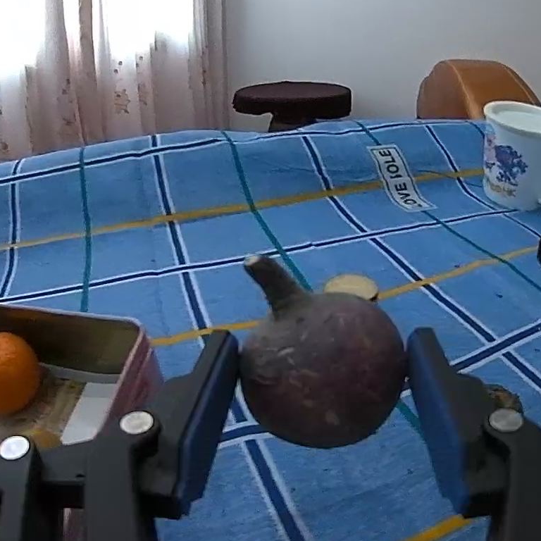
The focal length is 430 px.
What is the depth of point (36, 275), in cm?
29.2
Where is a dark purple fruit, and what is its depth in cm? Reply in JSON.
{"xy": [324, 370], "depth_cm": 10.3}
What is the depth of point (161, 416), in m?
0.08
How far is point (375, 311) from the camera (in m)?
0.12
